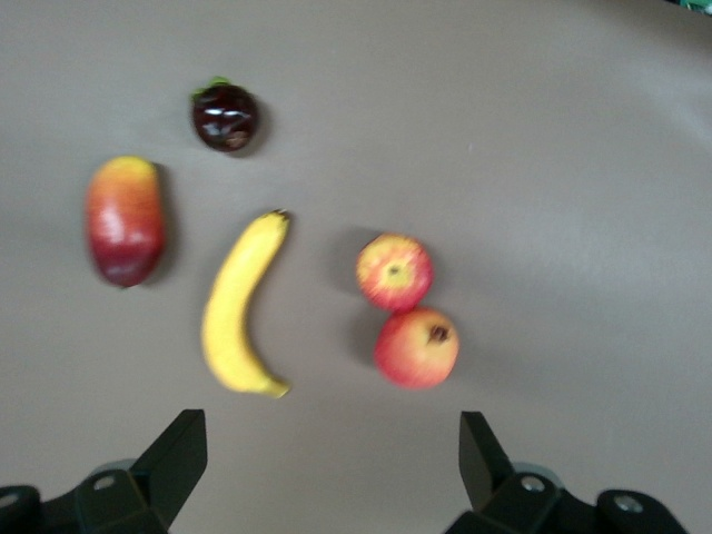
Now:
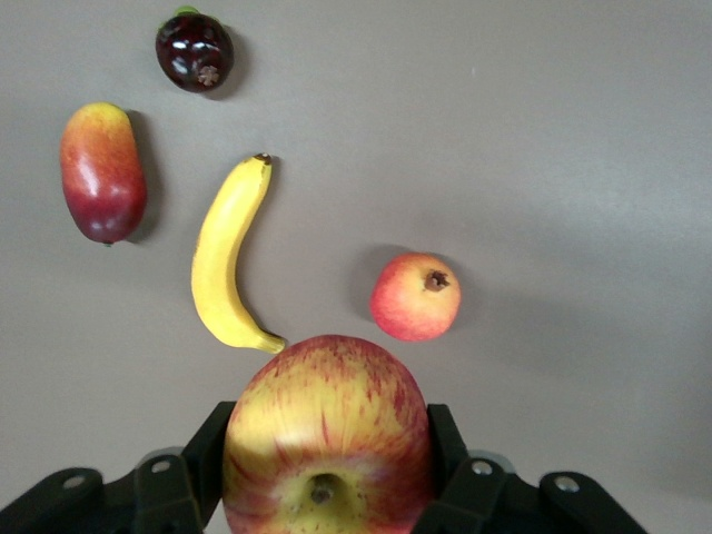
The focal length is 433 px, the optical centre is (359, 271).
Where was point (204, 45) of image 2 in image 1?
[236, 113]
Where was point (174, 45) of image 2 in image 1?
[208, 111]
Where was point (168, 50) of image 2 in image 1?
[202, 115]
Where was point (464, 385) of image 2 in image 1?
[456, 429]
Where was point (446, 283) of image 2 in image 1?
[447, 337]
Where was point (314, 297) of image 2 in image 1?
[318, 343]
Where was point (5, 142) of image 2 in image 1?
[25, 187]
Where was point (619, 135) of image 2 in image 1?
[592, 207]
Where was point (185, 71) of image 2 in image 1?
[215, 134]
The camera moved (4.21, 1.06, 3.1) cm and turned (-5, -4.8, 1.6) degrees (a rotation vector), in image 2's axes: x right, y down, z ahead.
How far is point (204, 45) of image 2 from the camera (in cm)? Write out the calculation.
In image 1: (236, 113)
Lens distortion: small
Without the rotation = (236, 113) rotated by (5, 4.8, -1.6) degrees = (266, 76)
Shift in x = 266 − 204 = 62 px
Pixels from centre = 266 − 359 = -93 px
Depth = (focal length × move right − pixels from centre × move ahead) / shift = (433 × 4.21 − (-93) × 3.1) / 62 = (1822.93 − (-288.3)) / 62 = 2111.23 / 62 = 34.1 cm
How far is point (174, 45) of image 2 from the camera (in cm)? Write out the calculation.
In image 1: (208, 111)
Lens distortion: small
Without the rotation = (208, 111) rotated by (5, 4.8, -1.6) degrees = (238, 75)
Shift in x = 238 − 174 = 64 px
Pixels from centre = 238 − 359 = -121 px
Depth = (focal length × move right − pixels from centre × move ahead) / shift = (433 × 4.21 − (-121) × 3.1) / 64 = (1822.93 − (-375.1)) / 64 = 2198.03 / 64 = 34.3 cm
